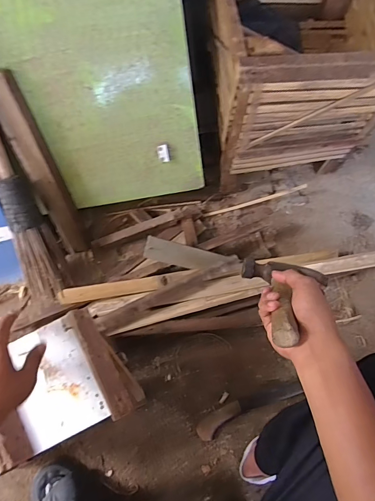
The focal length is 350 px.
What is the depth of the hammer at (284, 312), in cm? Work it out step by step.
Opposite edges: (284, 262), (284, 348)
Physical span parallel to the image plane ≈ 11.2 cm
Span in the image = 348 - 262 = 86 px
Depth = focal length * physical span / span in the image = 350 * 11.2 / 86 = 45.6 cm
